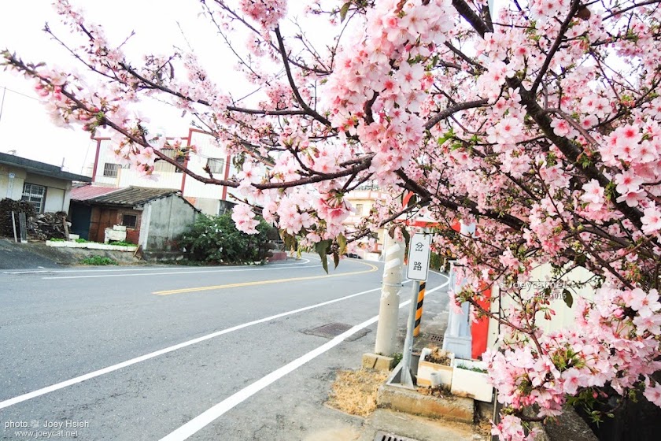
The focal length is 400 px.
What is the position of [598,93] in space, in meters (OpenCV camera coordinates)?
(1.96, -0.93, 2.93)

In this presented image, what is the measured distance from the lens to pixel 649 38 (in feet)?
9.61

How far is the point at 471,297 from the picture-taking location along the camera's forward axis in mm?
2600

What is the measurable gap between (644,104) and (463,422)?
3.10 m

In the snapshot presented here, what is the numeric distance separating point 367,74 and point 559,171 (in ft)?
4.59

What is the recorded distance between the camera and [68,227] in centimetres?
1936

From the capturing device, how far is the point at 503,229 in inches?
129

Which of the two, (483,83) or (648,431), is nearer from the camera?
(483,83)

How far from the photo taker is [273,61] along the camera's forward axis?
4.21 metres

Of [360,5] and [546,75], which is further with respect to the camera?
[546,75]

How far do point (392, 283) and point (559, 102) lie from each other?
403cm

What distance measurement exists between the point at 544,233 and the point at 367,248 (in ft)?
5.19

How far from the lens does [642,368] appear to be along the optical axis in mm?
1587

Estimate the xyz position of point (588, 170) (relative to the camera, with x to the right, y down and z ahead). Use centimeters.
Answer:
(109, -21, 170)

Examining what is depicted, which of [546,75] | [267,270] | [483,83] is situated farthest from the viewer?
[267,270]

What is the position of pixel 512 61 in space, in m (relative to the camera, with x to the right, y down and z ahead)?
(0.82, -0.71, 1.80)

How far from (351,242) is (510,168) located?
1096 millimetres

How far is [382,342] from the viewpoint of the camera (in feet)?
19.1

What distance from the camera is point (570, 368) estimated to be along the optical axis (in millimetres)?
1510

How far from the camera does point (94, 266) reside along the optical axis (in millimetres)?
14984

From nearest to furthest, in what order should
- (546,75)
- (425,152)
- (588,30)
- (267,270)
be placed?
(588,30) < (546,75) < (425,152) < (267,270)

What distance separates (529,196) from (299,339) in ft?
17.1
